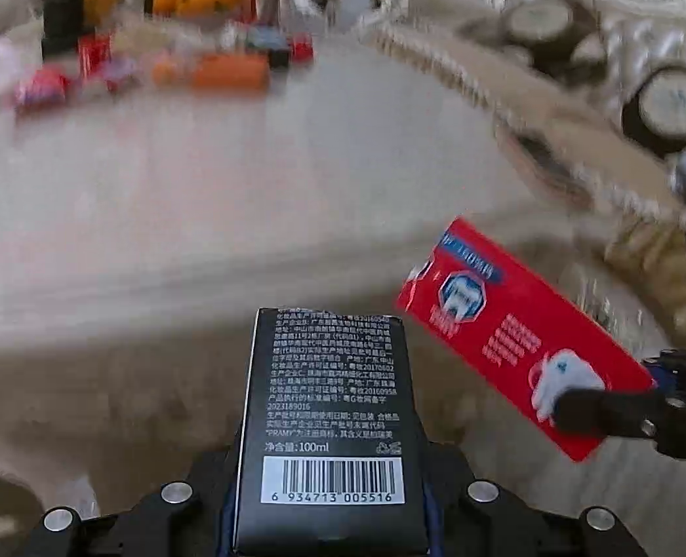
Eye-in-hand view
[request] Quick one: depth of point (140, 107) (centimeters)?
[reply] 31.3
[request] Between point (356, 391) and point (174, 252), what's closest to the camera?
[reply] point (356, 391)
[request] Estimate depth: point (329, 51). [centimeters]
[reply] 59.0
